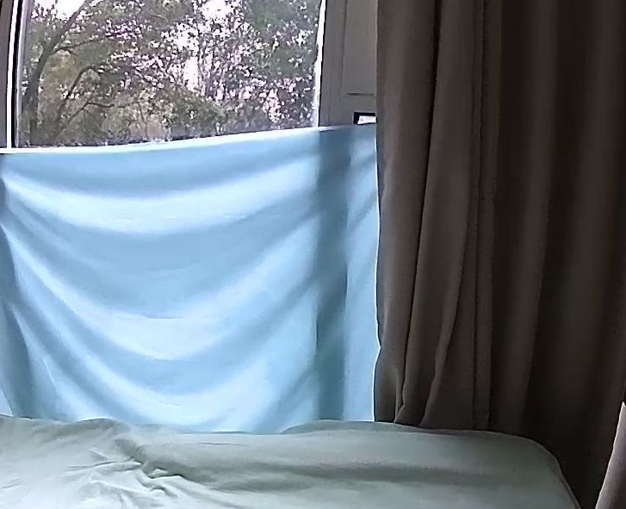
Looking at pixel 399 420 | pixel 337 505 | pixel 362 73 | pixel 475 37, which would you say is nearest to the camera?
pixel 337 505

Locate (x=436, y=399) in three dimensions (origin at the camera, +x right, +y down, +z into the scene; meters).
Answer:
(0.237, 0.275, 0.970)

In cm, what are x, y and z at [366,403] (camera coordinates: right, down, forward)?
(12.4, 35.0, 120.9)

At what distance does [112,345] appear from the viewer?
1268 mm

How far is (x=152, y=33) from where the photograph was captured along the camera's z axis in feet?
4.040

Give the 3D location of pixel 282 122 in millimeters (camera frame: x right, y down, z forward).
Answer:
(-77, -312, 1224)

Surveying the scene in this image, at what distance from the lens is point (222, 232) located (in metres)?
1.194

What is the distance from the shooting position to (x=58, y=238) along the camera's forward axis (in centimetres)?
123.8

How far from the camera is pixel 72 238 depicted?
123.4cm

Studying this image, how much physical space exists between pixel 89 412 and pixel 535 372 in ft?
3.719

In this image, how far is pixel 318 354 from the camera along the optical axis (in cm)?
122.5

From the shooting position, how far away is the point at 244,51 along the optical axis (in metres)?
1.214

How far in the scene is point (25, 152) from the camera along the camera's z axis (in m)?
1.223

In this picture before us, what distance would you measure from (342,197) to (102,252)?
58.9 cm

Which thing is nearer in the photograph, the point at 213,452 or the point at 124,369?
the point at 213,452

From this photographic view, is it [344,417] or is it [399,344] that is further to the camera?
[344,417]

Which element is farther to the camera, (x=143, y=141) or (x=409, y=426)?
(x=143, y=141)

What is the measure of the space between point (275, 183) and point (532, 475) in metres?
0.790

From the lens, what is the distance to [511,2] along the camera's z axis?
0.893 metres

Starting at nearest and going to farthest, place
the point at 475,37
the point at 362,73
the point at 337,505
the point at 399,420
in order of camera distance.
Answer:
the point at 337,505, the point at 475,37, the point at 399,420, the point at 362,73

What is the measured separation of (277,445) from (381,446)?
0.621ft

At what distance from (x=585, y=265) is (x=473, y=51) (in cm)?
45.9

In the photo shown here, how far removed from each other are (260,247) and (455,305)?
1.524ft
